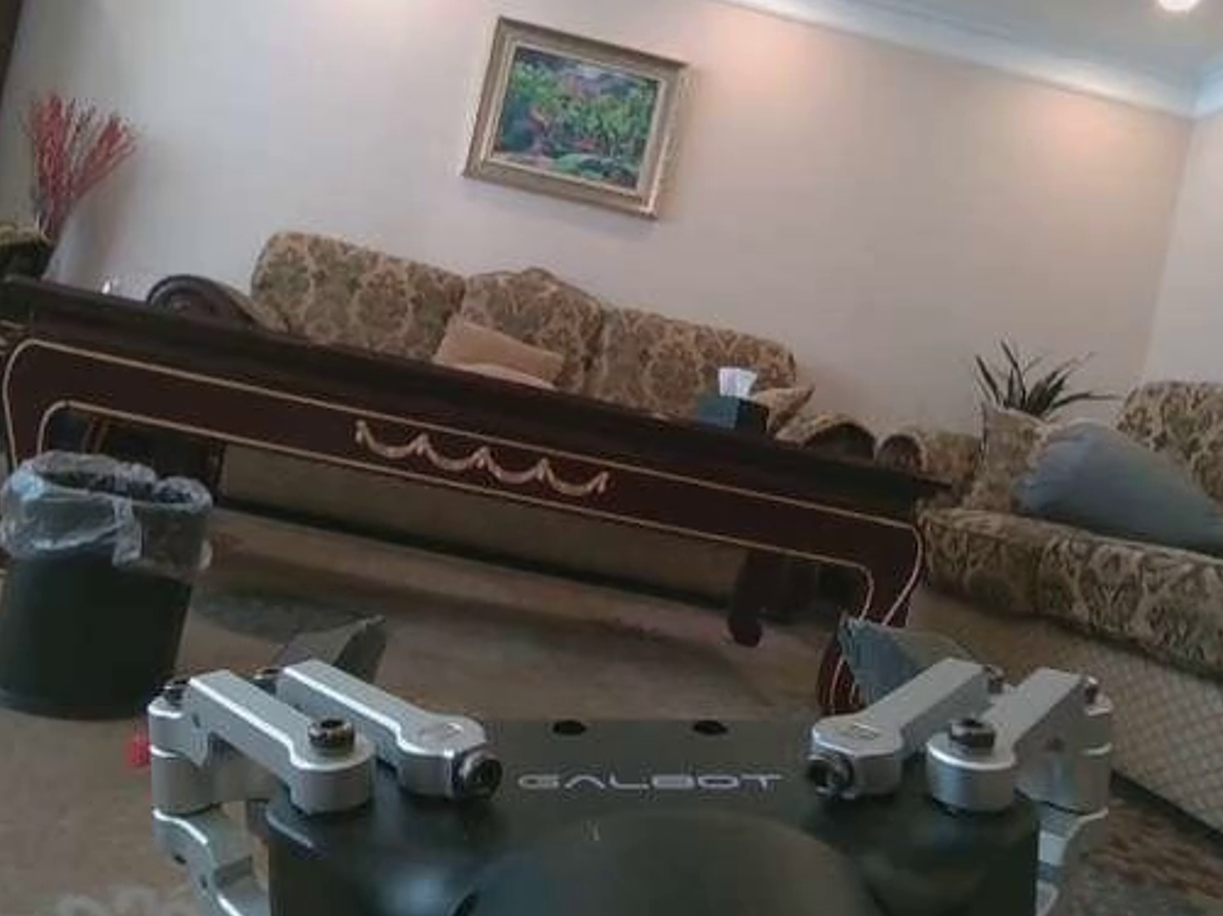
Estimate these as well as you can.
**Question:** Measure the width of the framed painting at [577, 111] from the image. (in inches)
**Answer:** Roughly 31.4 in.

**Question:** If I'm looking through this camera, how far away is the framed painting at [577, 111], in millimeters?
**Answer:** Roughly 3913 mm.

